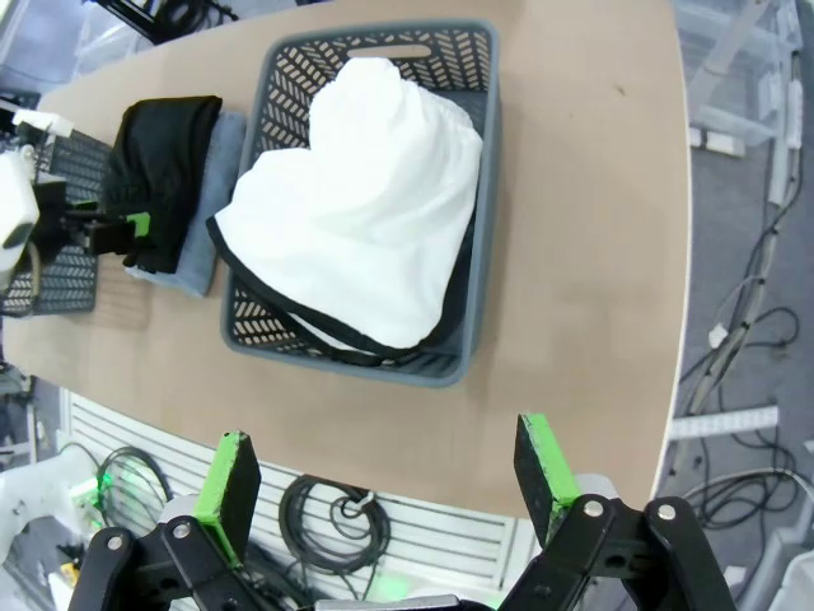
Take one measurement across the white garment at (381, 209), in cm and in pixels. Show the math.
Real size ≈ 16.5 cm
Edge pixels: (291, 149), (456, 258)
Apparent size = √((456 - 291)² + (258 - 149)²) = 198 px
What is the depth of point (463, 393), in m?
0.459
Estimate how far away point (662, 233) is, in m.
0.402
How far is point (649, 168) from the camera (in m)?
0.404
